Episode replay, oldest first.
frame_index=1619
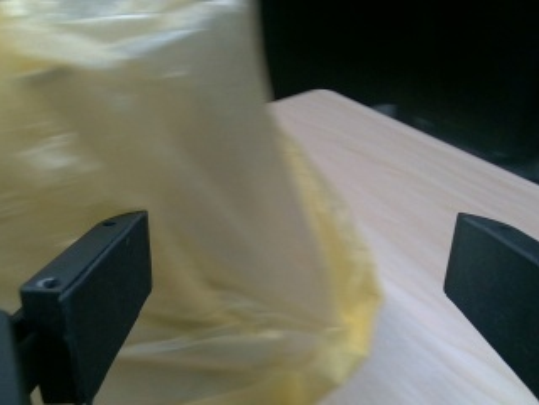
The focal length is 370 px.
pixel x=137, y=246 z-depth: 90 millimeters.
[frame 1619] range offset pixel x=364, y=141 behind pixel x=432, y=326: 258 millimeters.
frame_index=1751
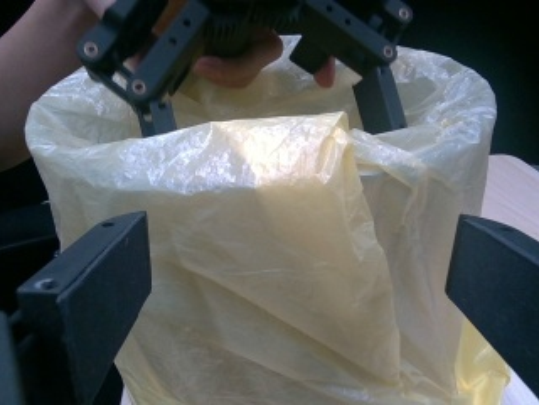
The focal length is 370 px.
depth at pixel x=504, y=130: 1440 millimeters.
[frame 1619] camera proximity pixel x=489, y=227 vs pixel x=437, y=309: Pixel x=489, y=227.
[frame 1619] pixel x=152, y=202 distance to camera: 113 millimeters.
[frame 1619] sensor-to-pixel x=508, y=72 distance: 1395 millimeters.
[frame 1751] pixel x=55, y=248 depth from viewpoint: 431 millimeters.
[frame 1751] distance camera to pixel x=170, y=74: 148 millimeters.
